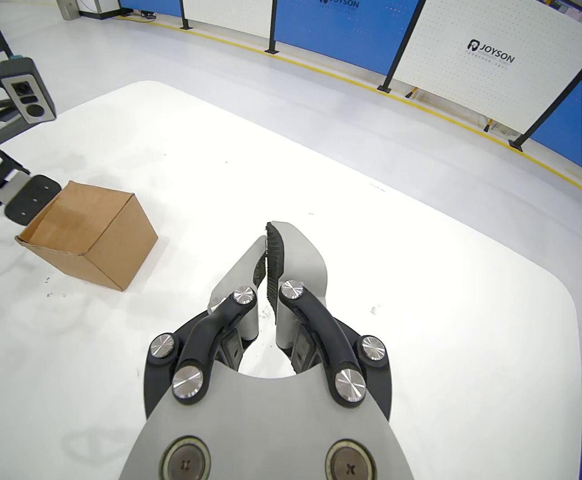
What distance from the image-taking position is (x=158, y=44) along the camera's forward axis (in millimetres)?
2261

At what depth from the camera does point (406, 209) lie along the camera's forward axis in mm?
371

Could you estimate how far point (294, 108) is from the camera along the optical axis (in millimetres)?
1778

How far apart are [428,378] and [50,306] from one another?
1.366ft

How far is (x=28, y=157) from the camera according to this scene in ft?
1.176

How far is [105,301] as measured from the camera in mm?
246

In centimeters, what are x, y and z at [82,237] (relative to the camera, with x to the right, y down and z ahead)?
(-17.5, 0.5, 19.9)

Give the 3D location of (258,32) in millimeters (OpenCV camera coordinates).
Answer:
(-202, -2137, 2319)

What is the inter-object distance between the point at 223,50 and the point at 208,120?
2.546 meters

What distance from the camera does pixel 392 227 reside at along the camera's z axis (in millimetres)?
346

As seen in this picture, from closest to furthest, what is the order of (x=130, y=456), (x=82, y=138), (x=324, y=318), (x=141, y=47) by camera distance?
(x=130, y=456) → (x=324, y=318) → (x=82, y=138) → (x=141, y=47)

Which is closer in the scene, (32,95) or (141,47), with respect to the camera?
(32,95)

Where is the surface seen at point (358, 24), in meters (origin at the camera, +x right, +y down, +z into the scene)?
(0.738, -1.882, 1.921)

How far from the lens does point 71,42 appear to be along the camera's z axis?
7.101 feet

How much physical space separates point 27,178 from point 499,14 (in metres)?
2.812

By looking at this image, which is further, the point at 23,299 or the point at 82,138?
the point at 82,138

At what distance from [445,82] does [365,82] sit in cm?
73.4

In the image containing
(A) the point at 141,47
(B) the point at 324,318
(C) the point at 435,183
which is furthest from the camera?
(A) the point at 141,47

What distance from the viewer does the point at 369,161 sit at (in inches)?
59.17

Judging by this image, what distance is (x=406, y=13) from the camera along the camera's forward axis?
67.85 inches

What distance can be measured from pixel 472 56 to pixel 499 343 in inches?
101.73

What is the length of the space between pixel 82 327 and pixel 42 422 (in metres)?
0.085

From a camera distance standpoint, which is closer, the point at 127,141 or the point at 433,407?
the point at 433,407
